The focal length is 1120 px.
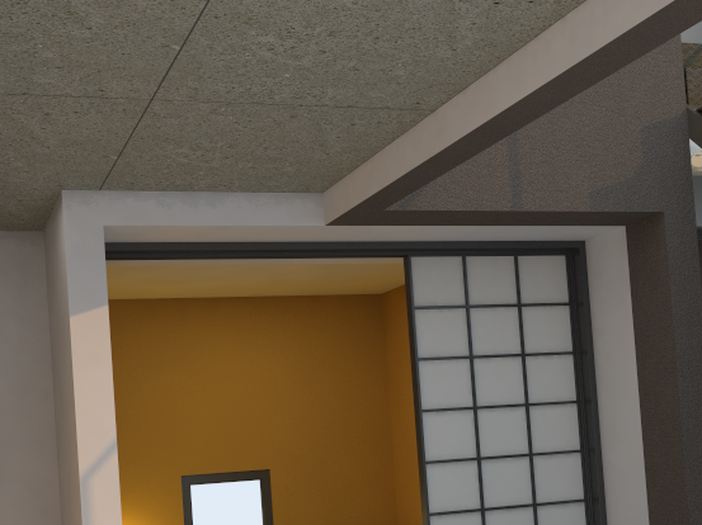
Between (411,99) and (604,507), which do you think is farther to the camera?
(604,507)

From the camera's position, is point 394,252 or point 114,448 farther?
point 394,252

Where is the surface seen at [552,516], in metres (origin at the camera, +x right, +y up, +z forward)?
(1.05, -1.32, 5.73)

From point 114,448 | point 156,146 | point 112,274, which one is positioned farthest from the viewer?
point 112,274

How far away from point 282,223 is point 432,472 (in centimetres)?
151

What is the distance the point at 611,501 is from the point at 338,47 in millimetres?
3305

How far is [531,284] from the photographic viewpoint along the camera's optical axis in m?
5.93

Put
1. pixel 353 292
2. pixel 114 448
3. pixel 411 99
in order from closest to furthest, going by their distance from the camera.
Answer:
pixel 411 99 < pixel 114 448 < pixel 353 292

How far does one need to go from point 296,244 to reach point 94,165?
51.3 inches

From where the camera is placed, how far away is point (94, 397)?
457cm

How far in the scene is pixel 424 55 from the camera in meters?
3.43

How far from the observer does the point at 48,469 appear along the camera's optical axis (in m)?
5.23

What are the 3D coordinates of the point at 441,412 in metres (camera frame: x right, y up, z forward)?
(0.46, -0.76, 5.61)

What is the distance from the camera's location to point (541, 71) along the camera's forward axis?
3.33 m

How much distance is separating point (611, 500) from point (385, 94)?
2.88 meters

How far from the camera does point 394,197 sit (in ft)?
15.1

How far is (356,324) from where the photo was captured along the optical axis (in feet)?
27.7

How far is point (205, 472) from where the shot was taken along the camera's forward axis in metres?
7.84

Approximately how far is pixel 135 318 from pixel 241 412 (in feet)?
3.32

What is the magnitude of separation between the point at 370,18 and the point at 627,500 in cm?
334

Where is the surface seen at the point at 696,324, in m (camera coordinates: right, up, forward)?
(1.62, -0.29, 5.30)

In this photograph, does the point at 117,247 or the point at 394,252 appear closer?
the point at 117,247

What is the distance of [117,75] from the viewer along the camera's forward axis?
11.1ft
